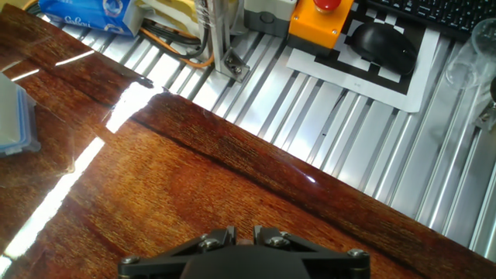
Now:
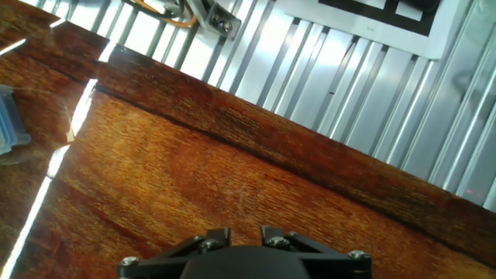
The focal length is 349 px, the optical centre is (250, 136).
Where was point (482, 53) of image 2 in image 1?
[452, 112]
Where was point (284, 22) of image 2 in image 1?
[285, 74]
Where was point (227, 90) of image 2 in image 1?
[232, 121]
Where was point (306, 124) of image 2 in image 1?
[301, 157]
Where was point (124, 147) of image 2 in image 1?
[128, 163]
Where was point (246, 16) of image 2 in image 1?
[254, 65]
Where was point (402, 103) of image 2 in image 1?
[386, 147]
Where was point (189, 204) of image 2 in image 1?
[183, 224]
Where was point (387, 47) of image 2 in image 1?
[372, 101]
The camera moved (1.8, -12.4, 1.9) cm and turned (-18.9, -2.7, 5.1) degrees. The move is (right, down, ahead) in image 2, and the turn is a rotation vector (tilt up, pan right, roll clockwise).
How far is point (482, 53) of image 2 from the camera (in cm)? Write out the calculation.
Same point in image 1: (452, 112)
Lens distortion: small
Without the rotation = (452, 112) rotated by (18.9, 2.7, -5.1) degrees = (486, -36)
Disparity in y = -36 - 53 = -89 px
Pixels from centre = -36 - 136 = -172 px
Depth = (focal length * move down - pixels from centre * move ahead) / disparity = (349 * (-12.4) - (-172) * 1.9) / (-89) = (-4327.6 - (-326.8)) / (-89) = -4000.8 / (-89) = 45.0 cm
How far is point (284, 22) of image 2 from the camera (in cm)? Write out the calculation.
Same point in image 1: (285, 74)
Lens distortion: small
Without the rotation = (285, 74) rotated by (18.9, 2.7, -5.1) degrees = (295, -62)
Disparity in y = -62 - 22 = -84 px
Pixels from centre = -62 - 136 = -198 px
Depth = (focal length * move down - pixels from centre * move ahead) / disparity = (349 * (-12.4) - (-198) * 1.9) / (-84) = (-4327.6 - (-376.2)) / (-84) = -3951.4 / (-84) = 47.0 cm
